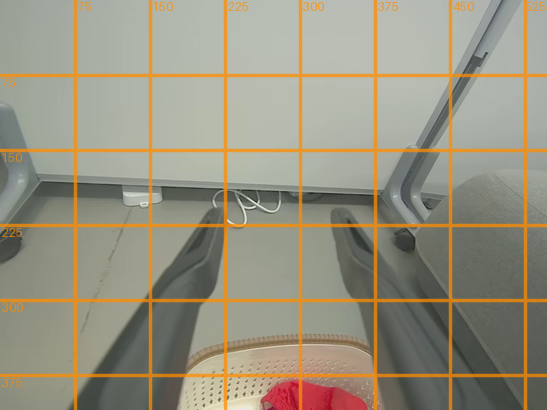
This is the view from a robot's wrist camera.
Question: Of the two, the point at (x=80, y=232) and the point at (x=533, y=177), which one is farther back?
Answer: point at (x=80, y=232)

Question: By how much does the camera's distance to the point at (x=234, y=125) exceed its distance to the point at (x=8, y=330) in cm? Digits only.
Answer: 18.1

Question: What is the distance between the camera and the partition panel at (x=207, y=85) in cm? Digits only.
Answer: 57.5

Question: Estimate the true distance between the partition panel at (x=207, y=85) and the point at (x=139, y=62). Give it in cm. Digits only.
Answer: 13.2

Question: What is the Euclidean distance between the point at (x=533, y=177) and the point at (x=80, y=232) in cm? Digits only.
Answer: 92.1

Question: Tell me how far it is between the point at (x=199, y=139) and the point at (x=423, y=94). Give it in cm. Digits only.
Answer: 55.9

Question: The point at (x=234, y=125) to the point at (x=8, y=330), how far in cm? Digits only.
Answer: 55.5

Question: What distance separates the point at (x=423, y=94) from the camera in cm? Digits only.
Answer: 66.4

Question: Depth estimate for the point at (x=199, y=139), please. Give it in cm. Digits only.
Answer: 65.1

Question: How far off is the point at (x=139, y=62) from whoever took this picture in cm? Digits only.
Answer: 52.7

